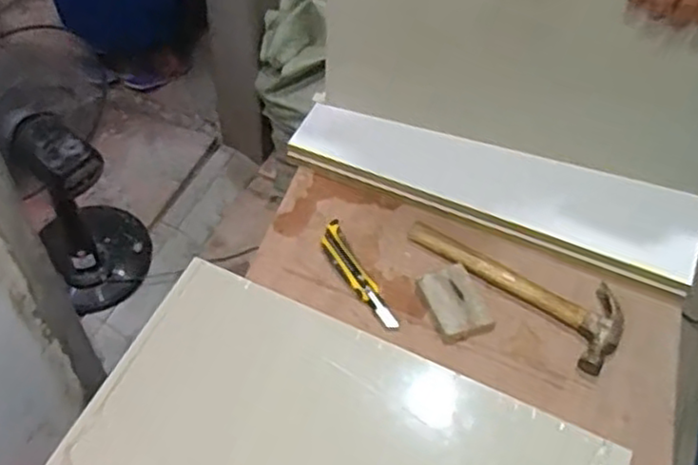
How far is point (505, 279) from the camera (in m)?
1.034
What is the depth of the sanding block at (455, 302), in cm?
102.6
